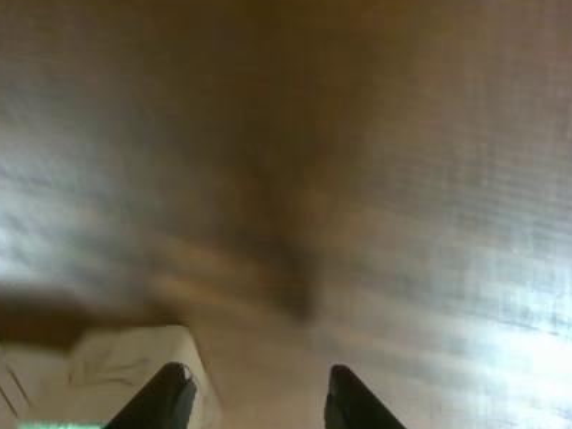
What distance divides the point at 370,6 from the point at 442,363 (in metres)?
0.077

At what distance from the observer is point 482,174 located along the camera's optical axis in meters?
0.088

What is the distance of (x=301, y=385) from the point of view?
115 mm

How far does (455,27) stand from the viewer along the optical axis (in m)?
0.078

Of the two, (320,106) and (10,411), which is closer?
(320,106)

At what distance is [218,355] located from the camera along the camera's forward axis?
11.5cm

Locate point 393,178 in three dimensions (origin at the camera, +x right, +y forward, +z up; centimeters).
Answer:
(2.0, 9.0, 0.7)

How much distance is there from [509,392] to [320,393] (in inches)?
1.68

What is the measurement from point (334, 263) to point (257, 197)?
0.071 ft

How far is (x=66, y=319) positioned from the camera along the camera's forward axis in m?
0.118

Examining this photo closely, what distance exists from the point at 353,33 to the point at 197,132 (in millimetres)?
34

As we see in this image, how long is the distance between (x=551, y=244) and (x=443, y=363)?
0.035m

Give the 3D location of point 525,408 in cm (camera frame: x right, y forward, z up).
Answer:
(5.4, 10.8, -4.4)

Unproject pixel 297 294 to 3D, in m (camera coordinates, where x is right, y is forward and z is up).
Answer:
(0.002, 0.104, -0.018)

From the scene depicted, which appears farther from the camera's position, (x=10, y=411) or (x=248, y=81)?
(x=10, y=411)

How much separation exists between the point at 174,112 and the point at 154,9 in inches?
0.74

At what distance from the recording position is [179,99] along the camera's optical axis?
0.089 metres

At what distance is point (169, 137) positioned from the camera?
3.65 inches

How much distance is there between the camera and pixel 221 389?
120mm

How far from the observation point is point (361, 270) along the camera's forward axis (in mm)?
100
